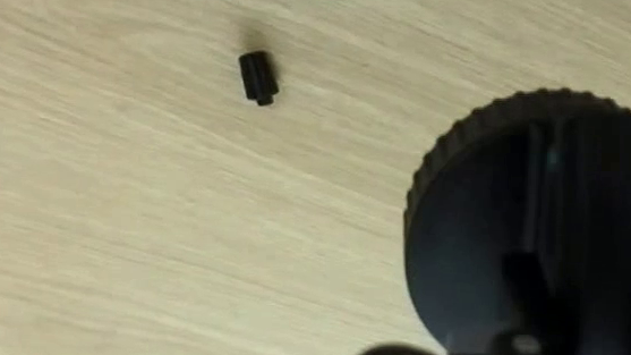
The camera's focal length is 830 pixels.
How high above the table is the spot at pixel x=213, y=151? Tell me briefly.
It's 0.0 centimetres up.
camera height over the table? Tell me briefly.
The camera is at 46.5 centimetres.
